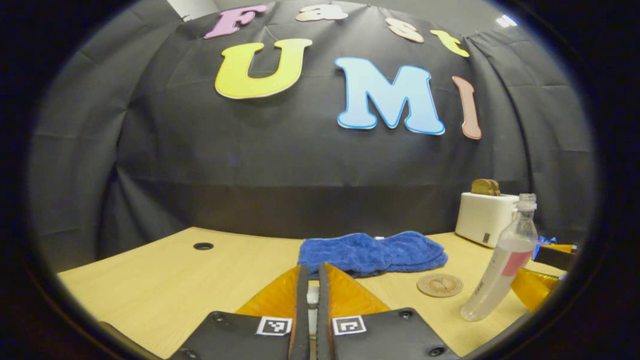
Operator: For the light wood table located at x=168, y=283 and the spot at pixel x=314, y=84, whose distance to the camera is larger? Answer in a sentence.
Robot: The spot at pixel x=314, y=84 is farther.
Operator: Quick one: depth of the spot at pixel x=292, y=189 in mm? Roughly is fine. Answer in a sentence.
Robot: I'd say 563 mm.
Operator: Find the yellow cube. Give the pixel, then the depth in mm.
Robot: I can't tell, because I don't see any yellow cube.
